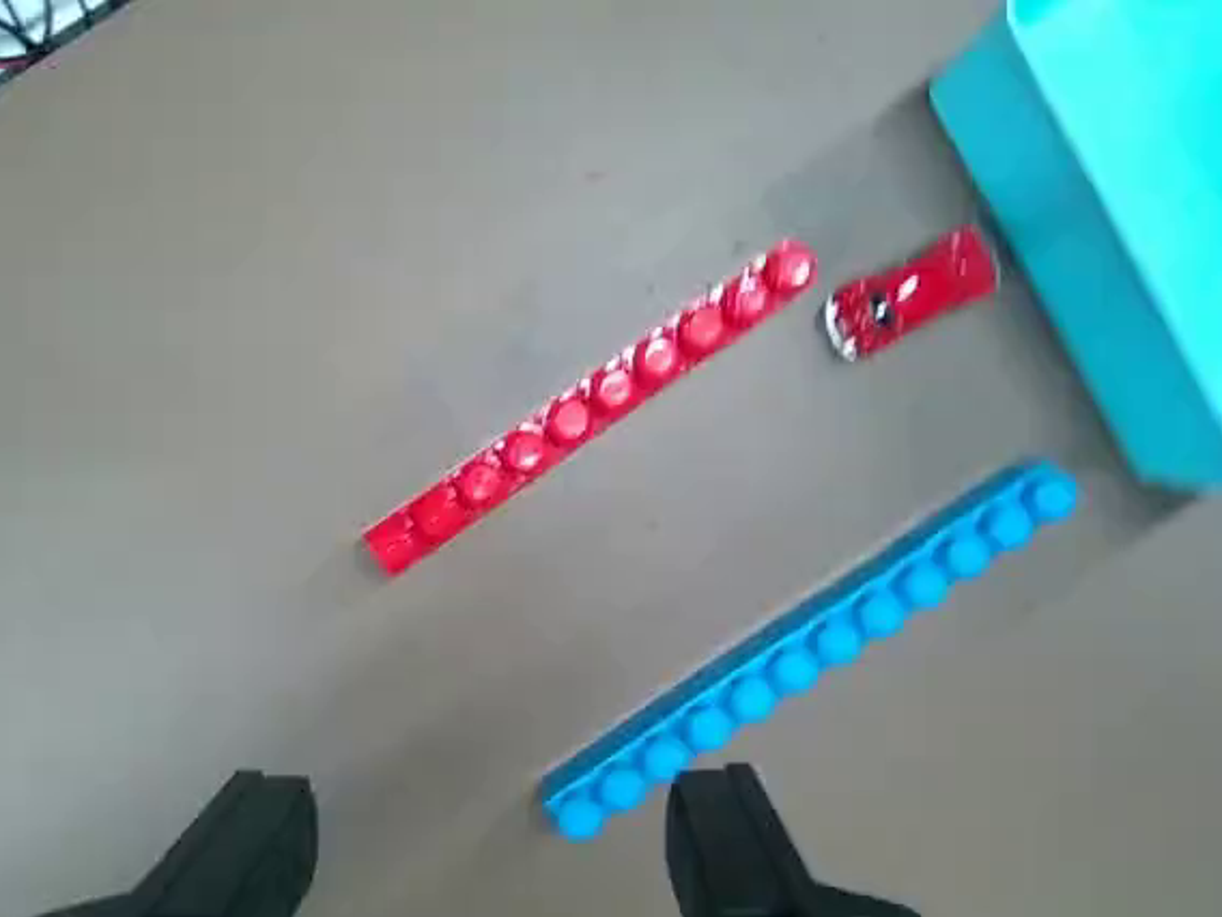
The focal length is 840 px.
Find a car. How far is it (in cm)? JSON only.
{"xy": [913, 291], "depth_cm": 49.3}
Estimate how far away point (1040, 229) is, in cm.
47.1
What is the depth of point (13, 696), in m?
0.516
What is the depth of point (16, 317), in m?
0.491
